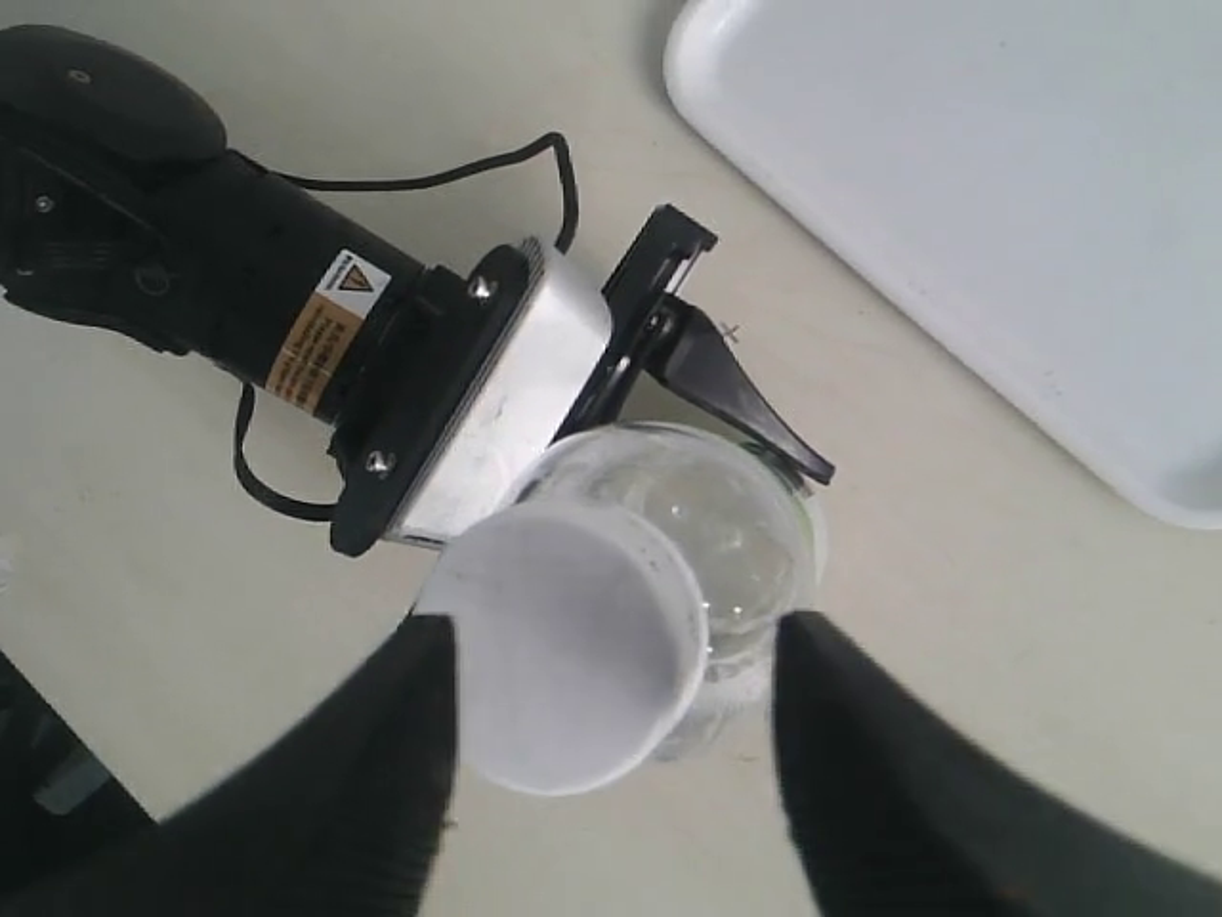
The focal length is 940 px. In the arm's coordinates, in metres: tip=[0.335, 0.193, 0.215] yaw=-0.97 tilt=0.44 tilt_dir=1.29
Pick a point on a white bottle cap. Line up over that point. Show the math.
White bottle cap: pixel (571, 650)
Going straight down, the gripper lands at: (626, 681)
Offset right in the picture ≈ -0.008 m
Offset up in the picture ≈ 0.003 m
Picture right, in the arm's axes = (cos(yaw), sin(yaw)) = (cos(-0.97), sin(-0.97)) = (0.565, -0.825)
Picture up, in the arm's axes = (-sin(yaw), cos(yaw)) = (0.825, 0.565)
Move = offset right · picture right + offset up · picture up = -0.008 · (0.565, -0.825) + 0.003 · (0.825, 0.565) = (-0.002, 0.008) m
Goal = tip + move = (0.335, 0.193) + (-0.002, 0.008) = (0.333, 0.201) m
Distance to move = √((-0.002)² + 0.008²) = 0.008 m
Lined up before moving (within 0.02 m)? 0.008 < 0.02, so yes
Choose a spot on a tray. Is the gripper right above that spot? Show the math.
Tray: pixel (995, 211)
Going straight down, the gripper lands at: (626, 681)
Offset right in the picture ≈ 0.069 m
Offset up in the picture ≈ 0.106 m
Picture right, in the arm's axes = (cos(yaw), sin(yaw)) = (cos(-0.97), sin(-0.97)) = (0.565, -0.825)
Picture up, in the arm's axes = (-sin(yaw), cos(yaw)) = (0.825, 0.565)
Move = offset right · picture right + offset up · picture up = 0.069 · (0.565, -0.825) + 0.106 · (0.825, 0.565) = (0.126, 0.003) m
Goal = tip + move = (0.335, 0.193) + (0.126, 0.003) = (0.461, 0.196) m
Distance to move = √(0.126² + 0.003²) = 0.126 m
Lined up (within 0.02 m)? 0.126 ≥ 0.02, so no
